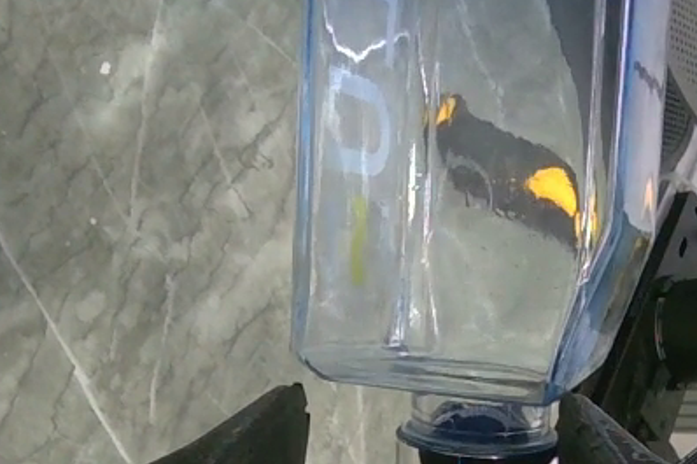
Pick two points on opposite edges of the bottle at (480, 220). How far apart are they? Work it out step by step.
True size ~ 6.0 cm
Endpoints: (298, 210), (652, 230)
Apparent size = sqrt((652 - 298)**2 + (230 - 210)**2) = 355 px
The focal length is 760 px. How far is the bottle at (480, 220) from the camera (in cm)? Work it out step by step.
Distance from the camera = focal length * true size / apparent size = 760 * 6.0 / 355 = 12.8 cm
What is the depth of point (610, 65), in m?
0.117
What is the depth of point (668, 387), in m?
0.443
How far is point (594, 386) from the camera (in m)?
0.412
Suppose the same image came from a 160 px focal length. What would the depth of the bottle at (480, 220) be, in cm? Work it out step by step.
Distance from the camera = focal length * true size / apparent size = 160 * 6.0 / 355 = 2.7 cm
